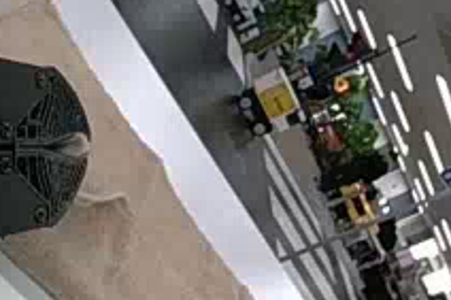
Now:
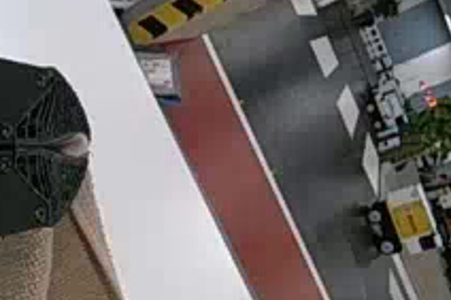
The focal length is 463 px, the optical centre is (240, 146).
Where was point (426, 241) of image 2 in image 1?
[292, 118]
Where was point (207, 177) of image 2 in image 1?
hidden
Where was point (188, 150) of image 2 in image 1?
hidden
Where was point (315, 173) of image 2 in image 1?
[187, 68]
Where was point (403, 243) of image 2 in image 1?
[272, 123]
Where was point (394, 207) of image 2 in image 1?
[261, 92]
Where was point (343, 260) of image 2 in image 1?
[224, 147]
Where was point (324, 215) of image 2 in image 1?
[201, 107]
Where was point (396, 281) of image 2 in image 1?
[271, 158]
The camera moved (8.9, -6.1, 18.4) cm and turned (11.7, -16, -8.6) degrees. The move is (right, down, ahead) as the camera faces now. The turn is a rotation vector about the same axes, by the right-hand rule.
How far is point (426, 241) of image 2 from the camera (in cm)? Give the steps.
Same point in image 1: (292, 118)
Lens distortion: small
Without the rotation = (292, 118) rotated by (-11.7, 16, 8.6) degrees = (429, 234)
Parallax in y = 234 - 241 = -7 px, too small to triangulate
Depth ≈ 515.3 cm
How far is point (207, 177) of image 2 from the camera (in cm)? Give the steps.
Same point in image 1: hidden, so can't triangulate
Depth ≈ 234.0 cm
